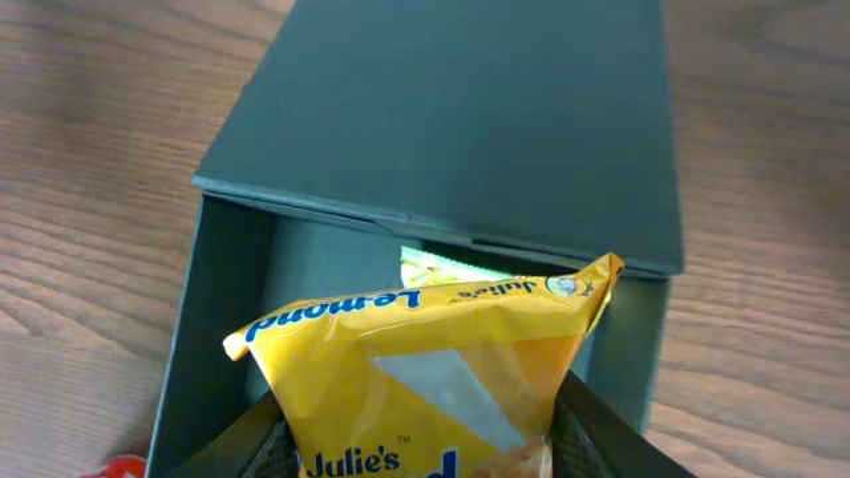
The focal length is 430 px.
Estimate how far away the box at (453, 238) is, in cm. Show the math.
True size ≈ 19.6 cm
Edge pixels: (195, 238), (679, 238)
Size in the image = 679 − 195 = 484 px
Distance from the camera = focal length × true size / size in the image = 430 × 19.6 / 484 = 17.4 cm
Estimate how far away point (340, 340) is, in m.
0.07
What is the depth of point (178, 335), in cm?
18.1
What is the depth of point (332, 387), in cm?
6.9
